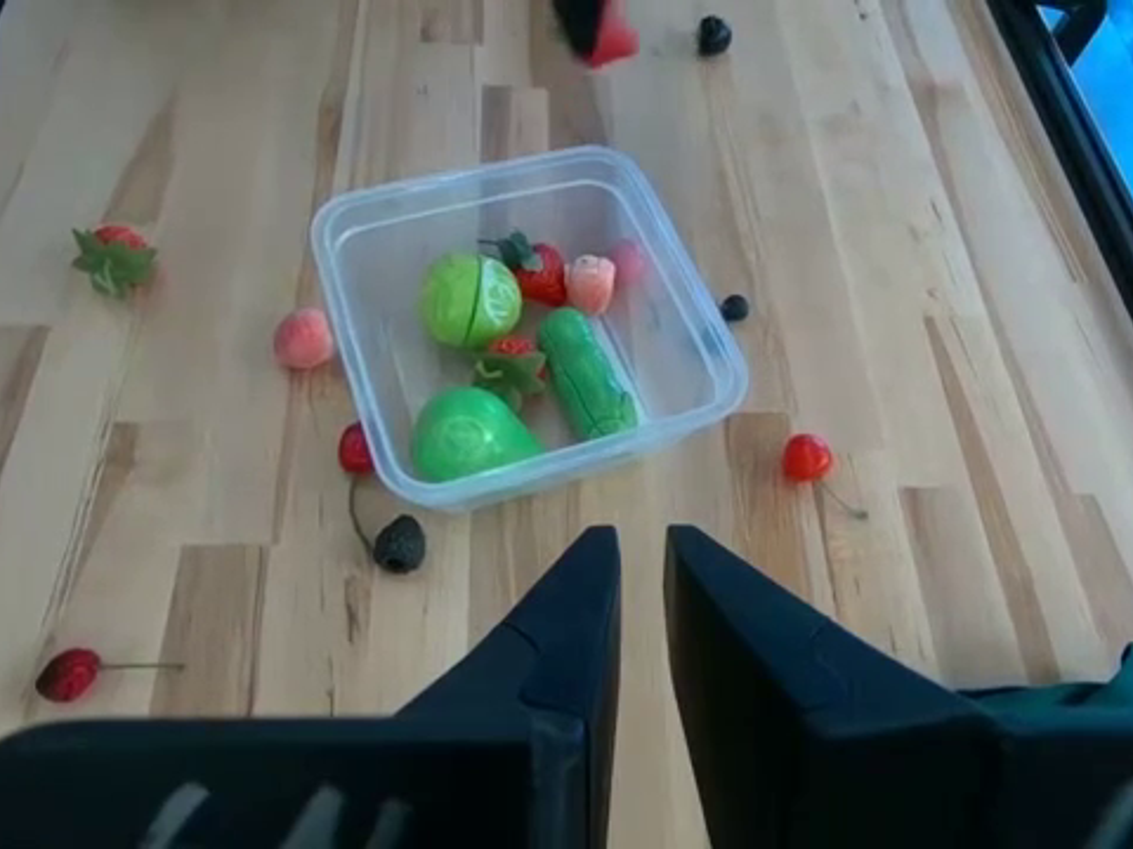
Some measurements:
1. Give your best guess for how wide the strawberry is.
3.9 cm
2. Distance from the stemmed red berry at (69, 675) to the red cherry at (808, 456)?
34.9 cm
